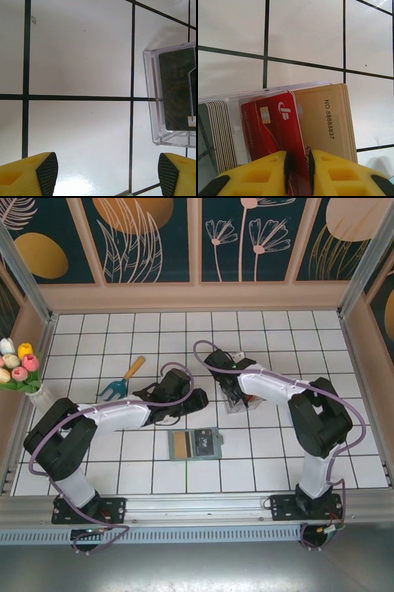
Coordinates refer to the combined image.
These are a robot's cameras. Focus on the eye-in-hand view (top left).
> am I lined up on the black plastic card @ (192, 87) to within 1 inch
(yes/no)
No
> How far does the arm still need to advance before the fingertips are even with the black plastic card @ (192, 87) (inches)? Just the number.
3.4
